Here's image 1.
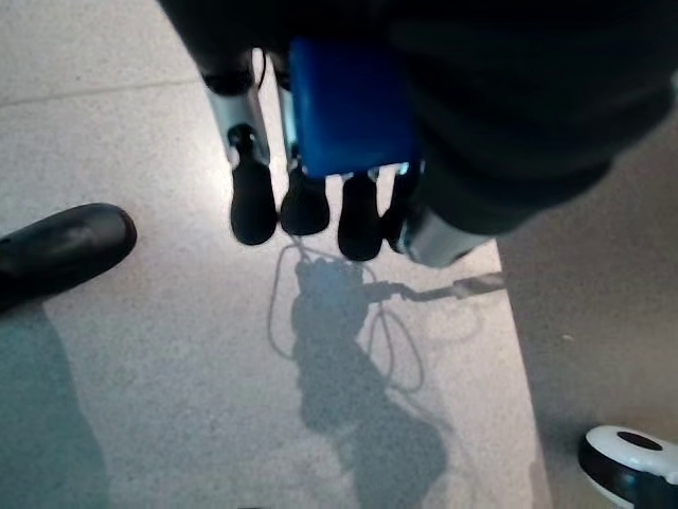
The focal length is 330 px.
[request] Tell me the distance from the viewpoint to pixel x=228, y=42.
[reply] 0.08 meters or so.
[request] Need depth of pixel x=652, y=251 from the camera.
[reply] Its depth is about 0.46 meters.
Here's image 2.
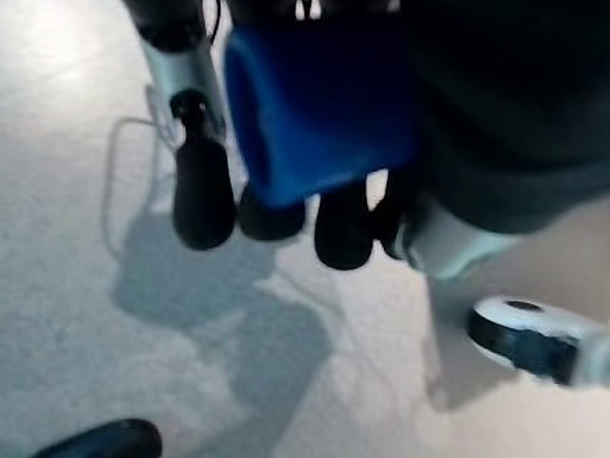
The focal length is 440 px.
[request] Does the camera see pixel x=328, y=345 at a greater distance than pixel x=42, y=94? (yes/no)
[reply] yes
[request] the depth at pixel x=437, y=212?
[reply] About 0.10 meters.
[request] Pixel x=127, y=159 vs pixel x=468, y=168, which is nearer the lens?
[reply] Looks like pixel x=468, y=168.
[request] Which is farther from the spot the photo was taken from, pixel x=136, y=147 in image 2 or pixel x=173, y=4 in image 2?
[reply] It would be pixel x=136, y=147 in image 2.
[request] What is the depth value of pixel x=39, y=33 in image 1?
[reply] Pixel x=39, y=33 in image 1 sits about 0.35 meters away.
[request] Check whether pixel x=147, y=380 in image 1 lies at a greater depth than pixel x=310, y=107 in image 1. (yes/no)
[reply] yes
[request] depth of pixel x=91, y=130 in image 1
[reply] I'd say 0.35 meters.
